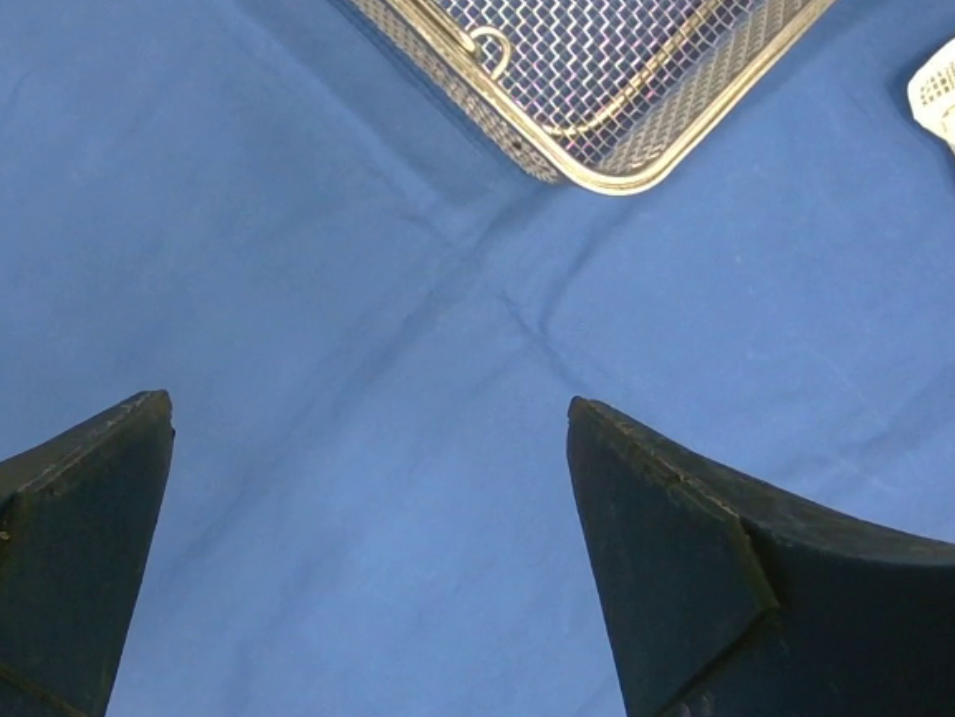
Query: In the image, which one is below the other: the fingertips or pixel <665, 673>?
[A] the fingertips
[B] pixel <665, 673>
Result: B
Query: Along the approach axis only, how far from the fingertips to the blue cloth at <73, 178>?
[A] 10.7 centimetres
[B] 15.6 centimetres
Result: B
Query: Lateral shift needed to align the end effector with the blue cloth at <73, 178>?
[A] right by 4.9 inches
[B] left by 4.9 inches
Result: B
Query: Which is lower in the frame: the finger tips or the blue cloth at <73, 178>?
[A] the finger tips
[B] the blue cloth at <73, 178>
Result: A
